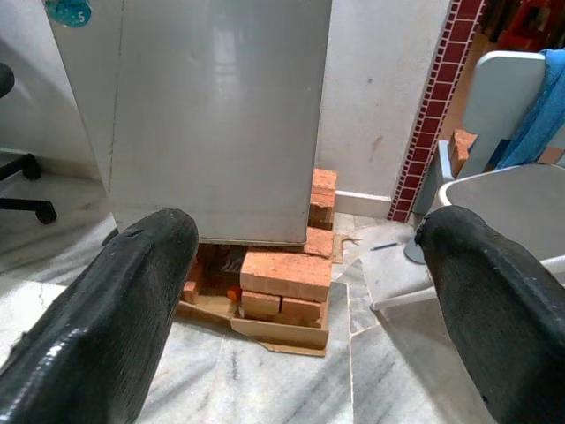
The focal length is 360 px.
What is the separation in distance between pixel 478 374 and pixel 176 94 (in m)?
0.654

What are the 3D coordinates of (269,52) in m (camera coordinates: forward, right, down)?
(0.595, -0.019, -0.257)

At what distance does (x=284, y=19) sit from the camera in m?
0.564

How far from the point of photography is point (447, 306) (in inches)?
3.54

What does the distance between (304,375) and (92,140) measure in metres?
0.688

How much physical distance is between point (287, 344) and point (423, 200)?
66.3 cm

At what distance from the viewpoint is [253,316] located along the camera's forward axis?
0.903 m

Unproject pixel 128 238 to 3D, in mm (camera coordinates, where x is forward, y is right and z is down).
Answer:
(77, -33, 7)

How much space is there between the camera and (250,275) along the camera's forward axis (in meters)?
0.823

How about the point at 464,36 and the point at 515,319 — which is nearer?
the point at 515,319

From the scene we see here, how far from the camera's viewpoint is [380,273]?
1076 mm

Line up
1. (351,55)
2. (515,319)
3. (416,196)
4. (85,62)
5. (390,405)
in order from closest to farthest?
(515,319) → (85,62) → (390,405) → (351,55) → (416,196)

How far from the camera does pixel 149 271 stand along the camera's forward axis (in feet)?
0.239

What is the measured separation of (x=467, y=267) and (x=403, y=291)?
101.7 cm

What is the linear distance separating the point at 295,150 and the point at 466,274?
2.115 feet

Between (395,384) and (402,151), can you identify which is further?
(402,151)

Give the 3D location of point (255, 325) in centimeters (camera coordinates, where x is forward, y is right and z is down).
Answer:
(87.6, -6.3, 28.7)

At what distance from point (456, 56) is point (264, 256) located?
69.7 cm

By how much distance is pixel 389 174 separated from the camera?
1.178m

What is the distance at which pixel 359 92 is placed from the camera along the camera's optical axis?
3.386 ft

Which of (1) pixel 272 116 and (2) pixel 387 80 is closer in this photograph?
(1) pixel 272 116

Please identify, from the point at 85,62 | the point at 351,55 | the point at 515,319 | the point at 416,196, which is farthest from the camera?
the point at 416,196

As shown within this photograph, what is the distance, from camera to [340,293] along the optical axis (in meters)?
1.015
